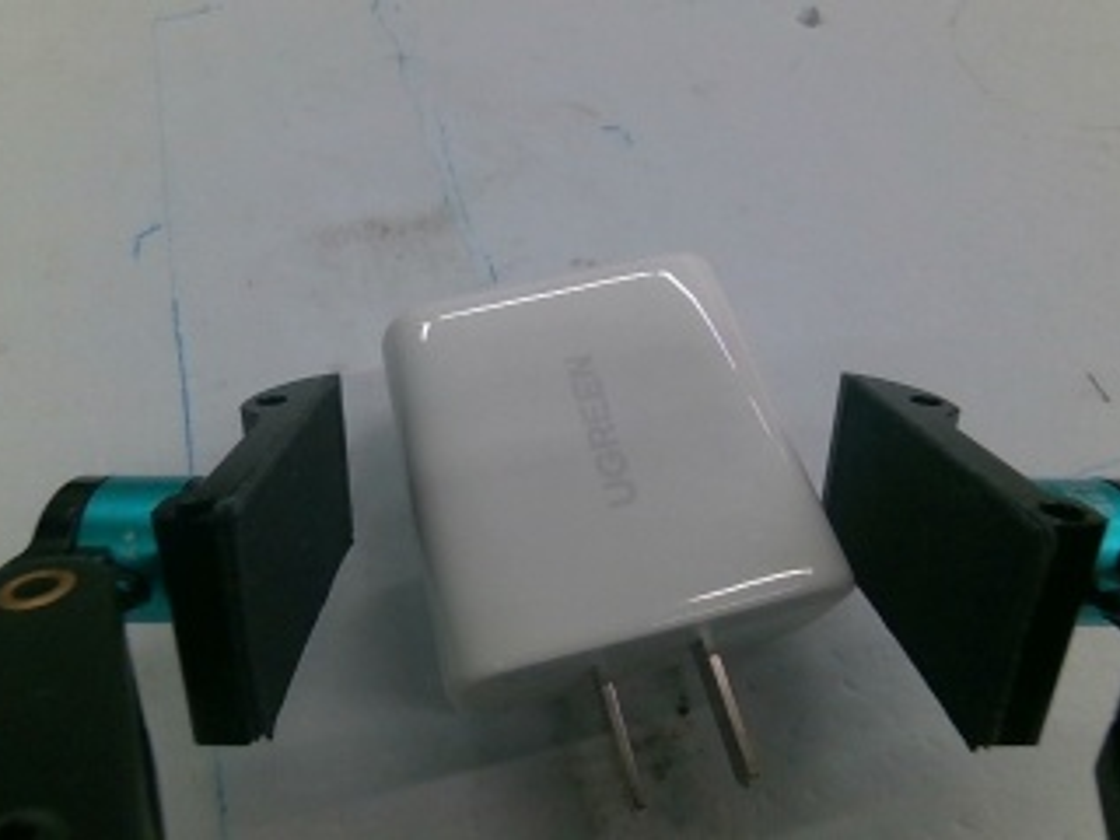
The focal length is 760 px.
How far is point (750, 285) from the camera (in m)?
0.136
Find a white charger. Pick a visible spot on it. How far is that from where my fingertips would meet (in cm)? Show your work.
Where the fingertips would meet: at (587, 470), depth ≈ 11.4 cm
White charger: at (628, 533), depth ≈ 8.5 cm
Ahead = object depth - fingertip depth = 8.5 - 11.4 = -2.9 cm
Right of the fingertips ≈ 0.2 cm
Down from the fingertips ≈ 0.5 cm
Total distance = sqrt(ahead^2 + right^2 + down^2) = sqrt((-2.9)^2 + 0.2^2 + 0.5^2) = 2.9 cm
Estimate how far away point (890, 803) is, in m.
0.096
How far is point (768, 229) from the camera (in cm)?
14.2
